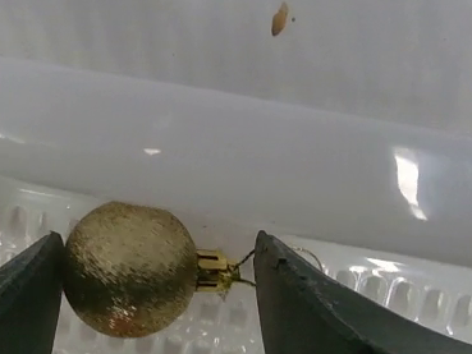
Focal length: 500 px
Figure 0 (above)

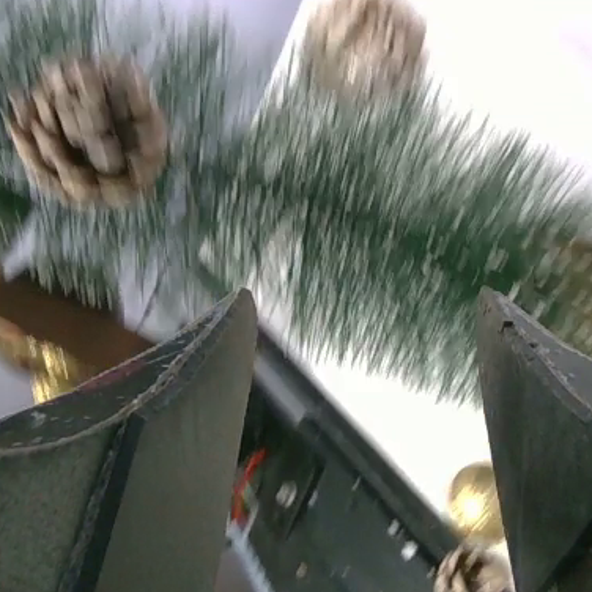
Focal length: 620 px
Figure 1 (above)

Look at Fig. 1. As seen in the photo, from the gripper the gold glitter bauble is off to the right.
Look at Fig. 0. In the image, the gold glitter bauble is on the left.
